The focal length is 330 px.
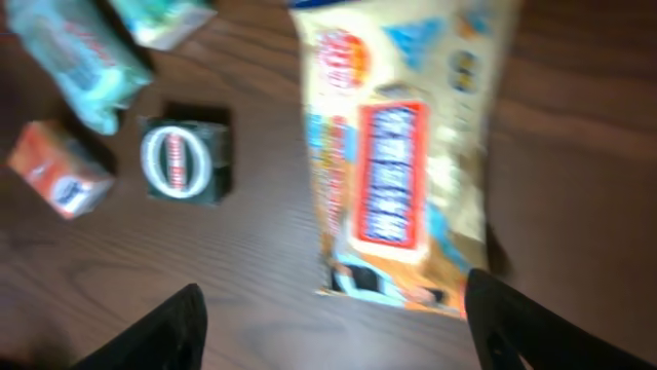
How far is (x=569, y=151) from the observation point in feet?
0.685

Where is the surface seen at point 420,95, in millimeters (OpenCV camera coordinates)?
(50, -47, 176)

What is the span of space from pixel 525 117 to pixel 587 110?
0.113 ft

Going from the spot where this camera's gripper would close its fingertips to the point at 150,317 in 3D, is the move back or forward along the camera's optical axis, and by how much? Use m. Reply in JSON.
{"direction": "back", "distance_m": 0.025}

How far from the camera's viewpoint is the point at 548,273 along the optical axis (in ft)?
0.754

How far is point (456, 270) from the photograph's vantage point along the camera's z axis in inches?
7.73

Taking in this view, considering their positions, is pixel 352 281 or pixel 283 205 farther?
pixel 283 205

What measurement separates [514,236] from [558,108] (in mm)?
88

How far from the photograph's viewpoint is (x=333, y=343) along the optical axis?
0.943 ft

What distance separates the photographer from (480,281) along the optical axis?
0.285 ft

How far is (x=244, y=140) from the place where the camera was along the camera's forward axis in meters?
0.261

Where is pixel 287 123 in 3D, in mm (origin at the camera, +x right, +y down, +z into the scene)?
(-28, -45, 250)

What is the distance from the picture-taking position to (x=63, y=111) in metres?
0.297

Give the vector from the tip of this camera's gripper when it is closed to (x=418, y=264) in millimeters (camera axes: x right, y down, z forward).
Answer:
(55, 13, 102)

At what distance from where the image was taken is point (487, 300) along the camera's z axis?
82 mm

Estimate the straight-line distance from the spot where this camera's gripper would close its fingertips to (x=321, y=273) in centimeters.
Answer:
18.3

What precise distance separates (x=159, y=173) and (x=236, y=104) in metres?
0.081

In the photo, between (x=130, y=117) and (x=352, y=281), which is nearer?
(x=352, y=281)

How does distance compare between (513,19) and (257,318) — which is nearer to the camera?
(513,19)

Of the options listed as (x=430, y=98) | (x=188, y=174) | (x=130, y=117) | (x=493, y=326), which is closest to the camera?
(x=493, y=326)

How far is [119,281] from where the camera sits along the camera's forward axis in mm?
332

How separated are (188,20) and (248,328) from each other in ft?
0.854

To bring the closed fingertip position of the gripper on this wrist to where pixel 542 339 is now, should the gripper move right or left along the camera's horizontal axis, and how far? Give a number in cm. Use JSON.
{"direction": "right", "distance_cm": 4.1}

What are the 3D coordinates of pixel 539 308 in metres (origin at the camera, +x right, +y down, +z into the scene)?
(0.045, 0.026, 0.070)

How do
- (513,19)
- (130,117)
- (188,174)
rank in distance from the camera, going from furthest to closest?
1. (130,117)
2. (188,174)
3. (513,19)

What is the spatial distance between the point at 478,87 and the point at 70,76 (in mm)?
285

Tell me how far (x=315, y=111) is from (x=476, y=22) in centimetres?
10.0
